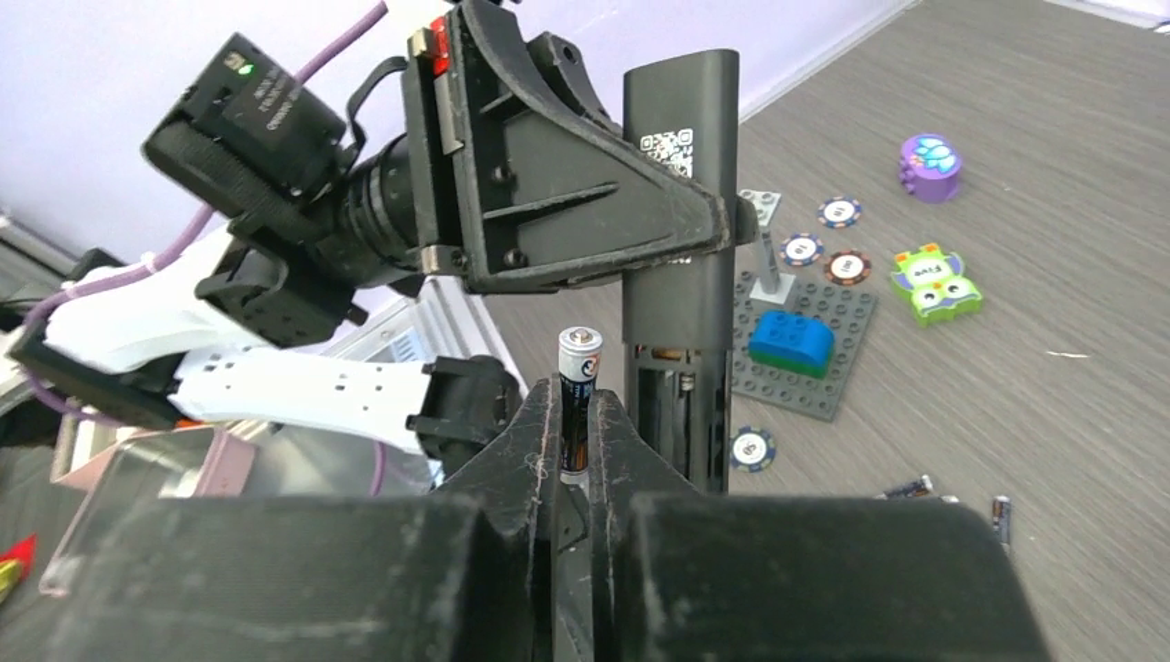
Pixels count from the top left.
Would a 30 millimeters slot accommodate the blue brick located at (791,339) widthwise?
No
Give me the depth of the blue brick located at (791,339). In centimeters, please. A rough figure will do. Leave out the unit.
48
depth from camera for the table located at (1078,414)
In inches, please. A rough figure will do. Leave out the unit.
17
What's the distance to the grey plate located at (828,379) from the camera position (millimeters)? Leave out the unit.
494
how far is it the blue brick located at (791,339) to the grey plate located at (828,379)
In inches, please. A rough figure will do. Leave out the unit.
2
